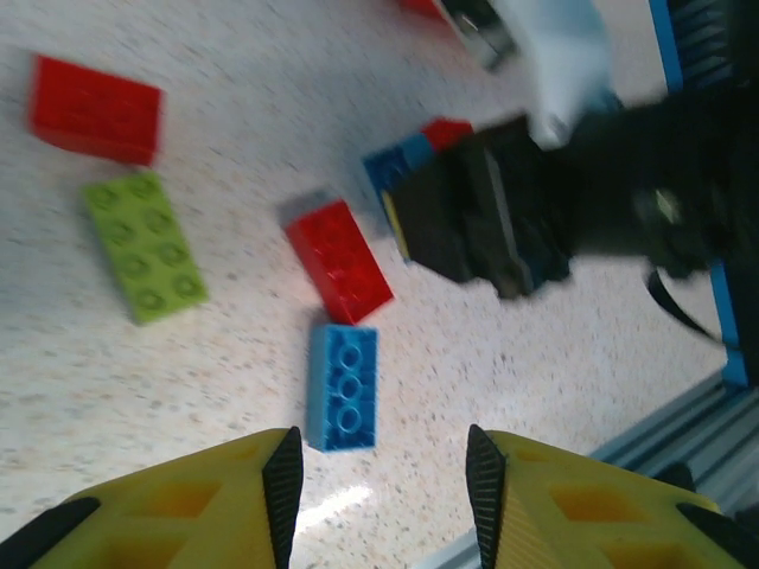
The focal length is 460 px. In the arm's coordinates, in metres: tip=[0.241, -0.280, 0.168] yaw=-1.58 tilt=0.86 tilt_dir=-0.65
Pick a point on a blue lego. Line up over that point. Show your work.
Blue lego: at (344, 389)
Where the gripper would land: (202, 401)
Error right in the picture ≈ 0.068 m
Error up in the picture ≈ 0.006 m
Picture right, in the arm's axes = (cos(yaw), sin(yaw)) = (cos(-1.58), sin(-1.58)) = (-0.009, -1.000)
Picture up, in the arm's axes = (-sin(yaw), cos(yaw)) = (1.000, -0.009)
Move = error right × picture right + error up × picture up = 0.068 × (-0.009, -1.000) + 0.006 × (1.000, -0.009) = (0.005, -0.068) m
New position = tip + move = (0.241, -0.280) + (0.005, -0.068) = (0.246, -0.348) m
Length of the move = √(0.005² + (-0.068)²) = 0.068 m
Lined up already (within 0.02 m)? 0.068 ≥ 0.02, so no
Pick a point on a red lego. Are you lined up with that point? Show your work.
Red lego: at (339, 260)
Where the gripper would land: (202, 401)
Error right in the picture ≈ 0.061 m
Error up in the picture ≈ 0.075 m
Picture right, in the arm's axes = (cos(yaw), sin(yaw)) = (cos(-1.58), sin(-1.58)) = (-0.009, -1.000)
Picture up, in the arm's axes = (-sin(yaw), cos(yaw)) = (1.000, -0.009)
Move = error right × picture right + error up × picture up = 0.061 × (-0.009, -1.000) + 0.075 × (1.000, -0.009) = (0.074, -0.062) m
New position = tip + move = (0.241, -0.280) + (0.074, -0.062) = (0.315, -0.342) m
Length of the move = √(0.074² + (-0.062)²) = 0.097 m
Lined up (within 0.02 m)? 0.097 ≥ 0.02, so no
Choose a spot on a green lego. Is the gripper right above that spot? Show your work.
Green lego: at (145, 247)
Where the gripper would land: (202, 401)
Error right in the picture ≈ -0.034 m
Error up in the picture ≈ 0.069 m
Picture right, in the arm's axes = (cos(yaw), sin(yaw)) = (cos(-1.58), sin(-1.58)) = (-0.009, -1.000)
Picture up, in the arm's axes = (-sin(yaw), cos(yaw)) = (1.000, -0.009)
Move = error right × picture right + error up × picture up = -0.034 × (-0.009, -1.000) + 0.069 × (1.000, -0.009) = (0.069, 0.033) m
New position = tip + move = (0.241, -0.280) + (0.069, 0.033) = (0.310, -0.247) m
Length of the move = √(0.069² + 0.033²) = 0.076 m
Lined up (within 0.02 m)? 0.076 ≥ 0.02, so no
